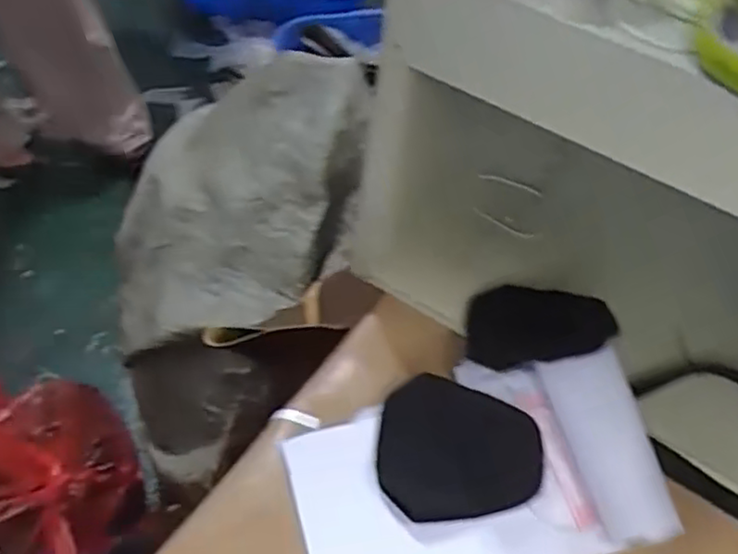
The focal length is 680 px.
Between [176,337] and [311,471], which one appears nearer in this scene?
[311,471]

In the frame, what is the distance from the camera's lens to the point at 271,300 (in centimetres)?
86.6

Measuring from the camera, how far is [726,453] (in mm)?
486

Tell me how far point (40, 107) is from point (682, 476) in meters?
1.255

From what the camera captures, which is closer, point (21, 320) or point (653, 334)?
point (653, 334)

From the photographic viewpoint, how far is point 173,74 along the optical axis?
5.566 feet

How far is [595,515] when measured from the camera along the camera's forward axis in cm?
45.8

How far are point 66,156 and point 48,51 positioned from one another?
0.744 ft

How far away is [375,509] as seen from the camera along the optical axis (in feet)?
1.444

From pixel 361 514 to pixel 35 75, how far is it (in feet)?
3.624

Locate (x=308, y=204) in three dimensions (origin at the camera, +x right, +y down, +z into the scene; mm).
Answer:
(-78, -94, 891)

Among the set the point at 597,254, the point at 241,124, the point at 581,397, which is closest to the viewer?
the point at 581,397

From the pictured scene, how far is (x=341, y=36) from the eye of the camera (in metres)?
1.615

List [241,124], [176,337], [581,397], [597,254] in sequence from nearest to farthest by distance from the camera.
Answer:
[581,397] → [597,254] → [176,337] → [241,124]

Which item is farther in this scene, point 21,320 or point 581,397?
point 21,320

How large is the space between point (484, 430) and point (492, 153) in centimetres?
26.4

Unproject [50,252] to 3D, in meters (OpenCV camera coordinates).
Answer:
(-0.578, -0.044, 1.250)

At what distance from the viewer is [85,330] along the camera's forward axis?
3.925 ft

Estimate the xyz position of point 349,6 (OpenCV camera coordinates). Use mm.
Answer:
(-46, -638, 1625)

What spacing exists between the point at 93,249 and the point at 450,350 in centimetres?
92.8

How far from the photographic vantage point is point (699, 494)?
1.573 feet

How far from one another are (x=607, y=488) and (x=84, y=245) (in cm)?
107.3

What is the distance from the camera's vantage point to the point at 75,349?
3.884 feet
